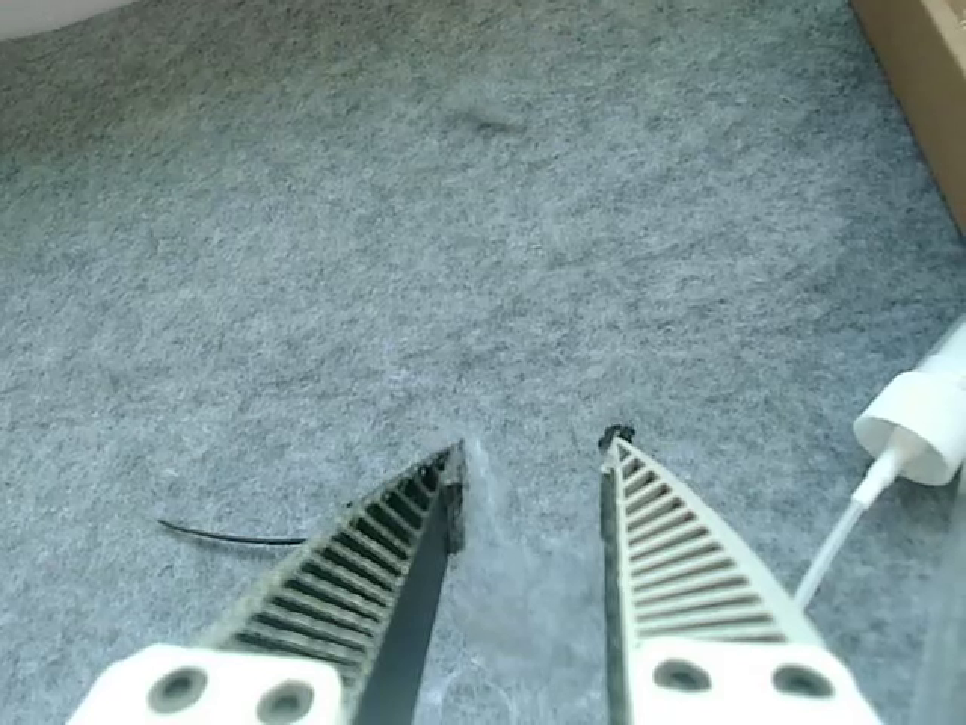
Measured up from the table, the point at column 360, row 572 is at 10 centimetres.
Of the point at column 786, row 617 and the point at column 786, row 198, the point at column 786, row 198 is lower.
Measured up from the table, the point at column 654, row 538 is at 8 centimetres.
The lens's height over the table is 19 centimetres.
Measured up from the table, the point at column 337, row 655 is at 11 centimetres.
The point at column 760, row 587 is 9 centimetres above the table.
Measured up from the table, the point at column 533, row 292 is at 0 centimetres.
